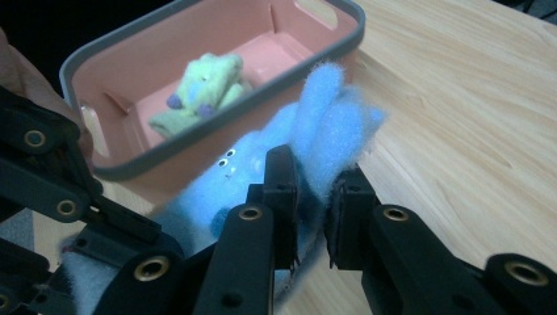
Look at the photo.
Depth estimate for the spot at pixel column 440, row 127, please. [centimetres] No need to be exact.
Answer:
28
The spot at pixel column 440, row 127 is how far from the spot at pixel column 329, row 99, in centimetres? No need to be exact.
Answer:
23
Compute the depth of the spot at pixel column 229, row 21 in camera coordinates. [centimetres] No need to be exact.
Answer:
36
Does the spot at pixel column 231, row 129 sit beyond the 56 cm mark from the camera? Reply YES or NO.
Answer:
NO.
